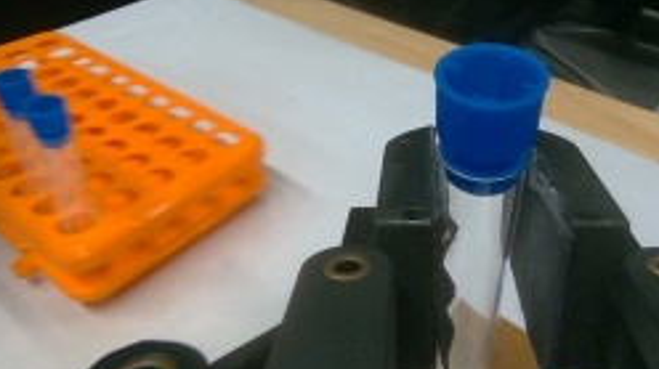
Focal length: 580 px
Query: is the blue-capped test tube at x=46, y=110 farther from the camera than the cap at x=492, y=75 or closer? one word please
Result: farther
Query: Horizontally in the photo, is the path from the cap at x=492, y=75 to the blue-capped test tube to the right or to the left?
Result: left
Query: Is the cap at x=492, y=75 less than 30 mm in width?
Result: Yep
